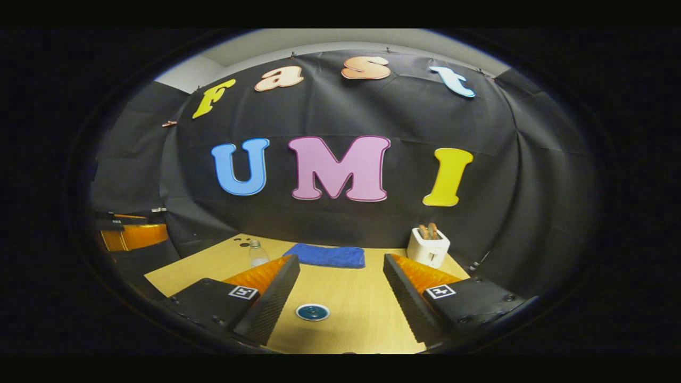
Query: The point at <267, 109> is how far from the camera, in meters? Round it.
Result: 0.62
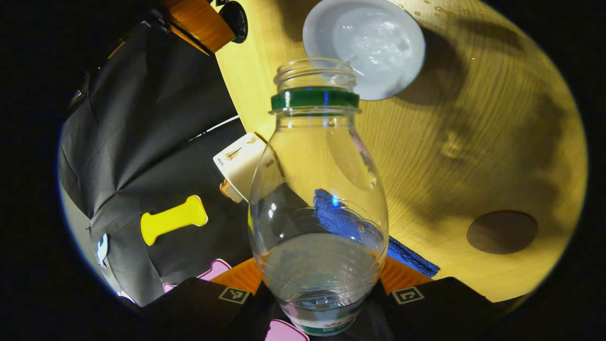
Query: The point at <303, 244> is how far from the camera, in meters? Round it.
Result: 0.07
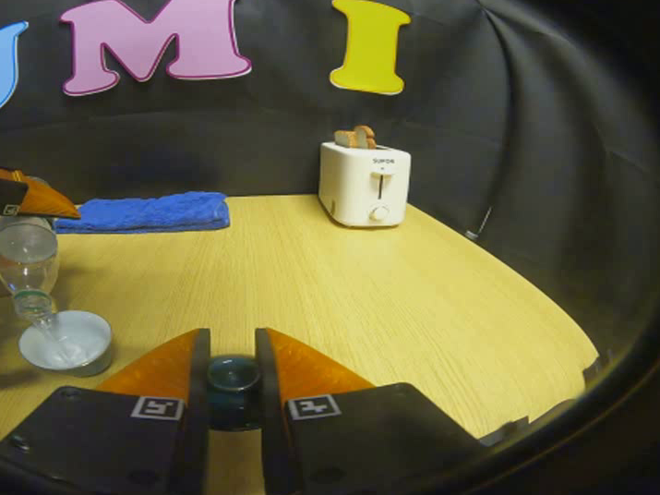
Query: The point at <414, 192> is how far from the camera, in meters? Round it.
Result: 0.82
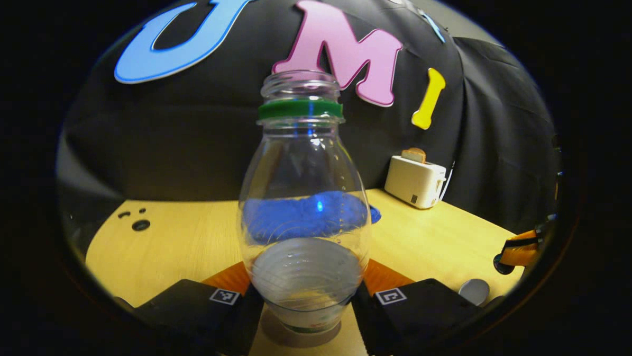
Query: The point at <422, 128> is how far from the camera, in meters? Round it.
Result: 0.52
